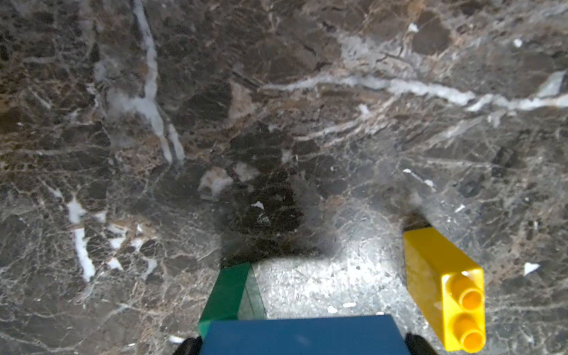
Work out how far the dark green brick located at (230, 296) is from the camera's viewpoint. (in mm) 122
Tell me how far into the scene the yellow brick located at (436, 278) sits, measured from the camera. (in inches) 4.3
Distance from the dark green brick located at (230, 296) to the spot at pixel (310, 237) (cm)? 4.4
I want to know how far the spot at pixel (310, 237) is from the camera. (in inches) 5.6
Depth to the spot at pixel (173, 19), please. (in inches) 4.9
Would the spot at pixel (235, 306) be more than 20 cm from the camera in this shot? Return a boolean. False
